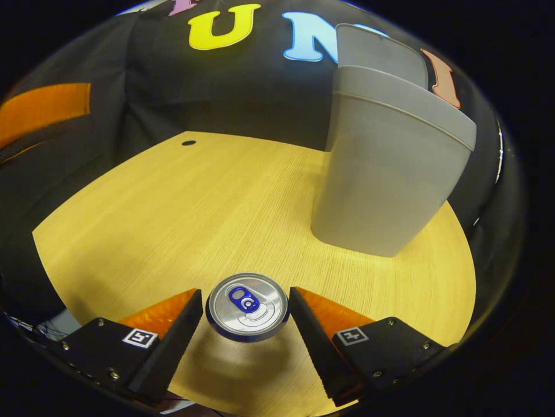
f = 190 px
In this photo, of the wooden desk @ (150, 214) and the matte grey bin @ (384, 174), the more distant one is the wooden desk.
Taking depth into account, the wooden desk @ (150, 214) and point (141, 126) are 27.5 inches apart.
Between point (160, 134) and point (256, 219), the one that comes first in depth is point (256, 219).
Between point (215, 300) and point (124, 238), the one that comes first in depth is point (215, 300).
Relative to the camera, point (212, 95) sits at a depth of 20.6 inches.
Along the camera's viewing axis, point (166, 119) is 25.1 inches out.
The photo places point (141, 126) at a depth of 24.8 inches.
